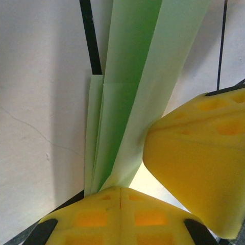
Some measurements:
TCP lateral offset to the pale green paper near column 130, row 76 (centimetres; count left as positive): -0.5
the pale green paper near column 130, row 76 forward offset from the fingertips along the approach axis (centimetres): 1.2
